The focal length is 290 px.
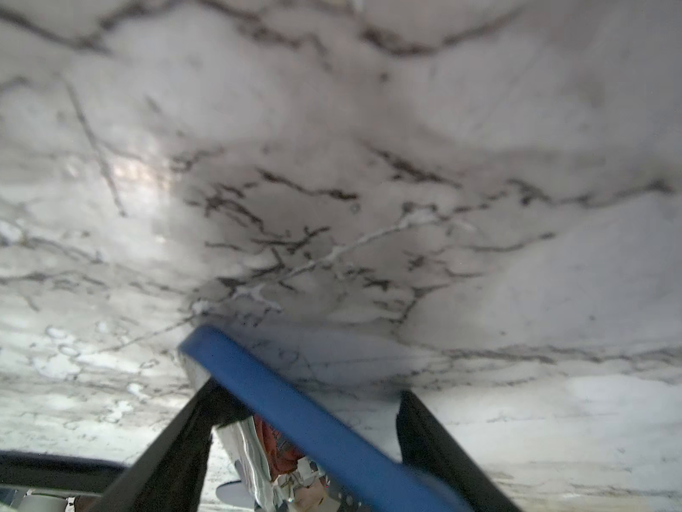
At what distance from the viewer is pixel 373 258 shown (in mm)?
58

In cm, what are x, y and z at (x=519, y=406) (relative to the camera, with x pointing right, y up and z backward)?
(6.1, -4.9, -10.9)

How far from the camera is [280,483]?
0.10m

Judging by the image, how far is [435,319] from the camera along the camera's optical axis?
0.239 ft

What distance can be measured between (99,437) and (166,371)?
2.69 inches

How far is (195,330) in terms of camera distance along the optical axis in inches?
2.70

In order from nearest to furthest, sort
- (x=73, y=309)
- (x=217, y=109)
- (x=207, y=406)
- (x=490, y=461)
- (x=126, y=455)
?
(x=217, y=109)
(x=73, y=309)
(x=207, y=406)
(x=126, y=455)
(x=490, y=461)

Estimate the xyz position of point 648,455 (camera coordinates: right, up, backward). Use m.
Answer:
(0.138, -0.085, -0.150)

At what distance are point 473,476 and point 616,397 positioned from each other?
7.5 cm

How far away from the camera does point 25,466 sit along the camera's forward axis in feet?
0.39

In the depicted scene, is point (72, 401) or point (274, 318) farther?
point (72, 401)

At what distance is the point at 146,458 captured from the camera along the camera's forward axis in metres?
0.06

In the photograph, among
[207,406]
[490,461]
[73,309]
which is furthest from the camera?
[490,461]

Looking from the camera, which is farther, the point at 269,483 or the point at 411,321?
the point at 269,483

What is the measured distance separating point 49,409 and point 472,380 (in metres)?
0.14

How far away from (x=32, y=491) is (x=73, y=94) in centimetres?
19.8

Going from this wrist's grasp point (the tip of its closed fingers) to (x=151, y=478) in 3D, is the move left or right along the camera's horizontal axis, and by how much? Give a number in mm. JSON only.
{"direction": "left", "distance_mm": 31}

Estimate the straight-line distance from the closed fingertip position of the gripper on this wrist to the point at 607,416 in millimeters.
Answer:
109

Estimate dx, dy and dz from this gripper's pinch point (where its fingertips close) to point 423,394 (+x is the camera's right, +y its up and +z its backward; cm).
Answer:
(3.7, 0.6, -0.3)

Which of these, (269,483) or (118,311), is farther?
(269,483)

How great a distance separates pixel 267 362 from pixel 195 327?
0.074 ft

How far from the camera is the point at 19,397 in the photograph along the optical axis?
0.09 m

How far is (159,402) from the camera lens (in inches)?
3.62

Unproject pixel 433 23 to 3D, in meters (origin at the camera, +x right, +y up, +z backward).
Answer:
(0.011, 0.026, -0.035)

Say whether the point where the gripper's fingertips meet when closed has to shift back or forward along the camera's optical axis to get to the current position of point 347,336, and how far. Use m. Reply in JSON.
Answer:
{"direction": "back", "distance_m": 0.021}

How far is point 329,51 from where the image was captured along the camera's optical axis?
36 millimetres

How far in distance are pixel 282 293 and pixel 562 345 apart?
3.00 inches
